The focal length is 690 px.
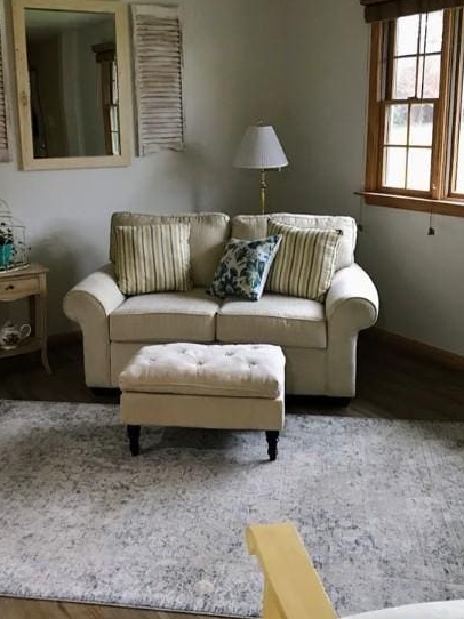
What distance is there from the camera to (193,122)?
491 centimetres

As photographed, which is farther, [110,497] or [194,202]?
[194,202]

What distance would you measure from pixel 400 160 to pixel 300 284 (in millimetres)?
1299

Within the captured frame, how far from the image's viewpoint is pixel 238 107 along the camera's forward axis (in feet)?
16.7

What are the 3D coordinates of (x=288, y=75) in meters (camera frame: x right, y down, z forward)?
(0.43, -1.79, 5.22)

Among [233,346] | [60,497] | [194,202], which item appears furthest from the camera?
[194,202]

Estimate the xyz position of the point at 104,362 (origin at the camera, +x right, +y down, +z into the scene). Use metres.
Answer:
(-0.68, 0.28, 3.64)

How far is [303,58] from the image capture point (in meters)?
5.05

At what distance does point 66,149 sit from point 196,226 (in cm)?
105

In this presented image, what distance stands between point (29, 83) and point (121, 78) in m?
0.65

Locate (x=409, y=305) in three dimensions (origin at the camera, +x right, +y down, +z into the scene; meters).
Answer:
(1.15, -0.03, 4.52)

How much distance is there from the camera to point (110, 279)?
3.86 m

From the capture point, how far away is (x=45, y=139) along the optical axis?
430 centimetres

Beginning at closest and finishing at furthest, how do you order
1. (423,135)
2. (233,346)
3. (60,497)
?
(60,497), (233,346), (423,135)

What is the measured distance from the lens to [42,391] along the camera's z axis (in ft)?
12.6

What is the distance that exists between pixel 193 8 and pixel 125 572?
3.84 metres

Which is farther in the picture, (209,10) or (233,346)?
(209,10)

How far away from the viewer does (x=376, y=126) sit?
4558 mm

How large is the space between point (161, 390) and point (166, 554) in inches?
29.7

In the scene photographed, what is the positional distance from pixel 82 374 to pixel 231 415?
1452 millimetres

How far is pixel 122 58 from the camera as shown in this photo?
4.50 m

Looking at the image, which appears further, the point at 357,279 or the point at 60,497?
the point at 357,279

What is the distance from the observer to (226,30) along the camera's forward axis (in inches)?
194
